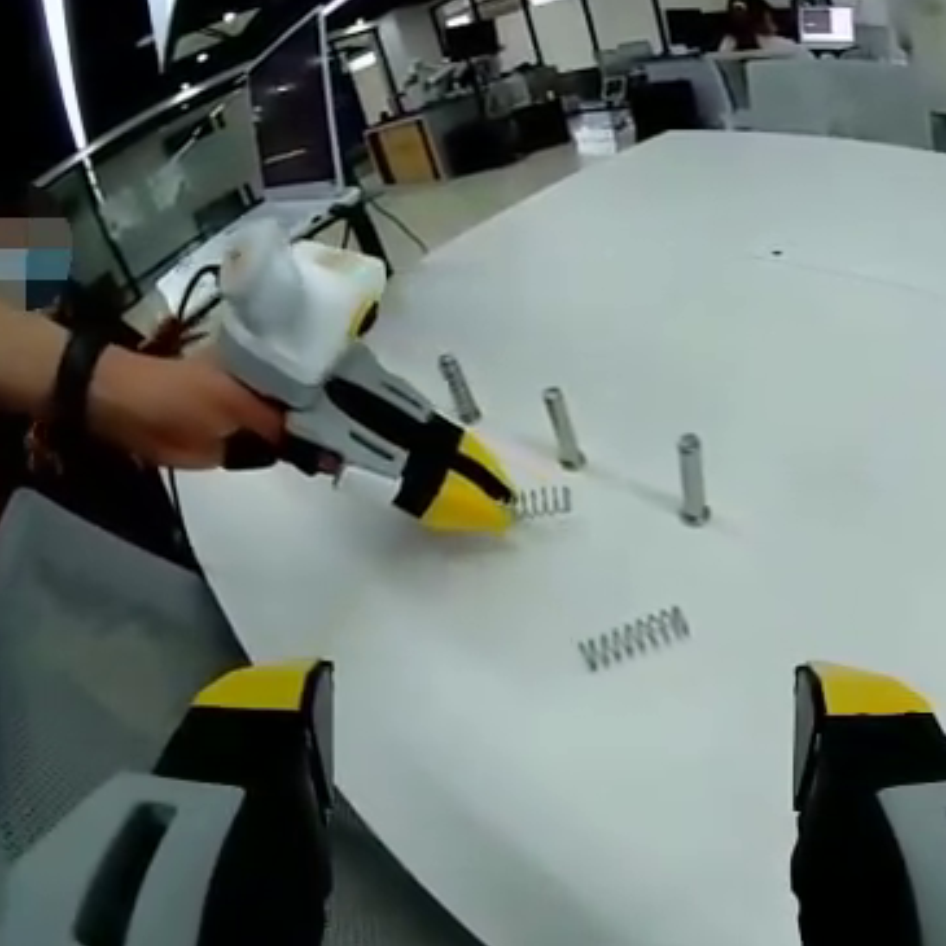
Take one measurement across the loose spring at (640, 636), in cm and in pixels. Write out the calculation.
Physical span ≈ 5.3 cm
Endpoints: (583, 658), (685, 619)
Span in pixels = √((685 - 583)² + (658 - 619)²) = 109 px
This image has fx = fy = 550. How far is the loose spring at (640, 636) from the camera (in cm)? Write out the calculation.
Depth = focal length × physical span / span in pixels = 550 × 5.3 / 109 = 26.7 cm
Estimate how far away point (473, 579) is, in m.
0.31
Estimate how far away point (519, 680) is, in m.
0.25
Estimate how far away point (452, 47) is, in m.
3.96
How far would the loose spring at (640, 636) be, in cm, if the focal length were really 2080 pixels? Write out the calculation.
Depth = focal length × physical span / span in pixels = 2080 × 5.3 / 109 = 101.1 cm
